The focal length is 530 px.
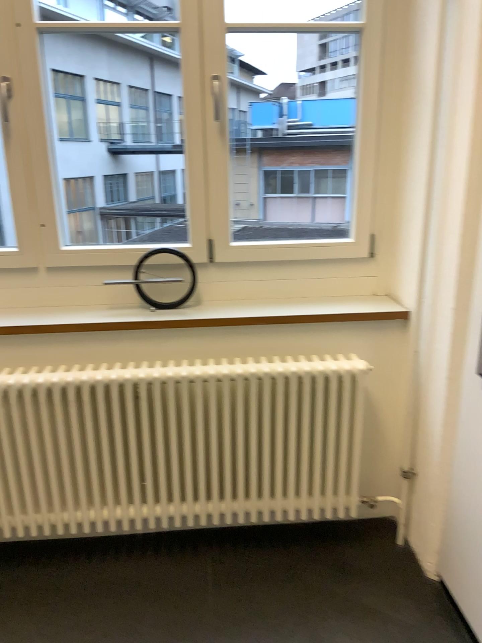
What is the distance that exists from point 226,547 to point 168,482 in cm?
37

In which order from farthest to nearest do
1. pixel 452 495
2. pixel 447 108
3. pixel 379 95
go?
pixel 379 95 > pixel 452 495 > pixel 447 108

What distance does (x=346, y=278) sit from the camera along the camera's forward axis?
208 centimetres

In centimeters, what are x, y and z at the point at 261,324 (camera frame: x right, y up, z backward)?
(8, -3, -193)

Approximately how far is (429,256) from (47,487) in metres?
1.53

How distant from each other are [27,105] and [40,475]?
1.26m

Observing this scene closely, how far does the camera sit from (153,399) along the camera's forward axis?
177cm

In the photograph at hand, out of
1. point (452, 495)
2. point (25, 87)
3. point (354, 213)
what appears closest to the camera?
point (452, 495)

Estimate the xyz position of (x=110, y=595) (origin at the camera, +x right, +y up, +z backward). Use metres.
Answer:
(-0.44, -0.95, -1.80)

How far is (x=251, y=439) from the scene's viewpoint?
1.85 meters

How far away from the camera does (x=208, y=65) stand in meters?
1.83

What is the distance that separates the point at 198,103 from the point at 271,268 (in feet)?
2.12

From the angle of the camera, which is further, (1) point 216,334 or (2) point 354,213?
(2) point 354,213

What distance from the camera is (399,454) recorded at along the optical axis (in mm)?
1960

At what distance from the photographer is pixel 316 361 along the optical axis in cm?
189

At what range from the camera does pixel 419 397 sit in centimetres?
194

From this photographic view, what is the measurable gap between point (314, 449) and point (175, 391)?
1.80 ft

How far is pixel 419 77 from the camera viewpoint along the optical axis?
5.61ft

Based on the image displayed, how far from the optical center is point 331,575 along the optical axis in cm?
186

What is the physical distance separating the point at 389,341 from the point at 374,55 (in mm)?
1005

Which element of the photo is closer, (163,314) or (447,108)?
(447,108)

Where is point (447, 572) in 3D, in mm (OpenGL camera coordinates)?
(649, -810, -1675)

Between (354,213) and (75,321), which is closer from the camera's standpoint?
(75,321)
